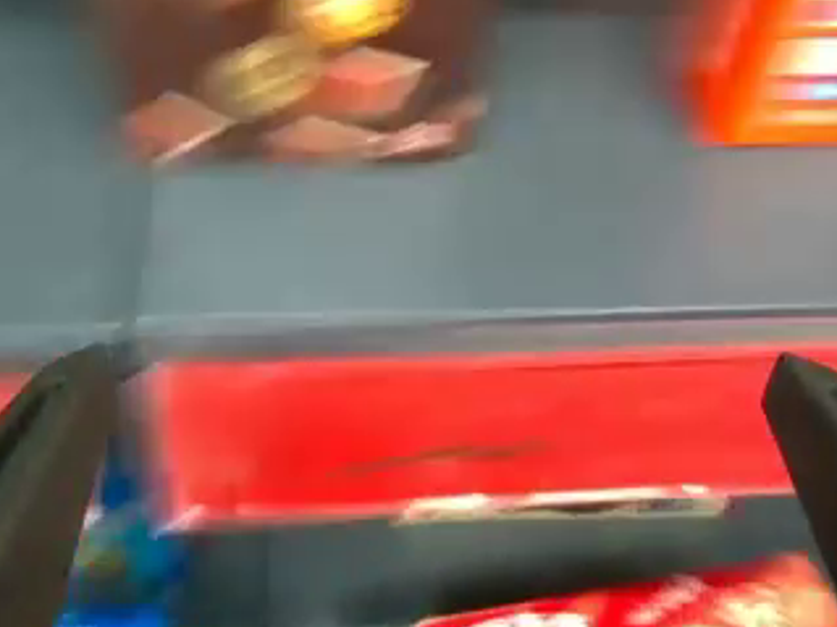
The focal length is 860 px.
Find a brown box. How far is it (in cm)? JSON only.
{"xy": [297, 35], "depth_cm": 20.1}
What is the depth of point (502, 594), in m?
0.583
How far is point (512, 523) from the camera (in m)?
0.607
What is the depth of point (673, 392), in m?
0.200
